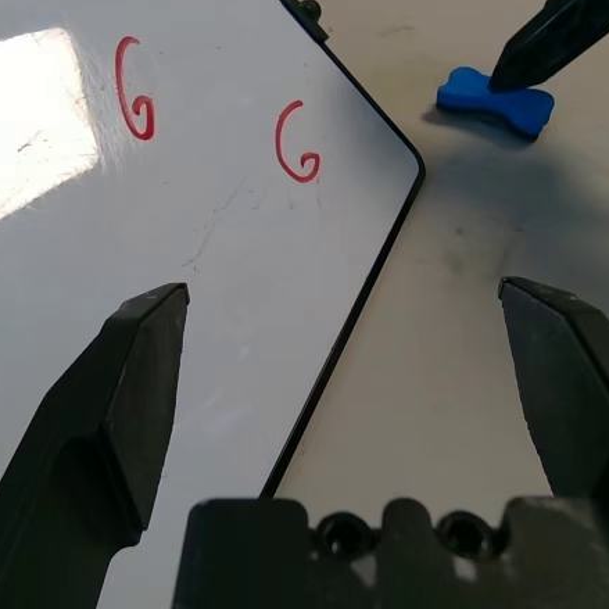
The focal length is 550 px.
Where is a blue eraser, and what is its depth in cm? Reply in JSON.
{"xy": [527, 108], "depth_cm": 34.3}
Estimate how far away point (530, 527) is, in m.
0.06
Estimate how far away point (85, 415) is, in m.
0.08
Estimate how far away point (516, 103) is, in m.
0.34
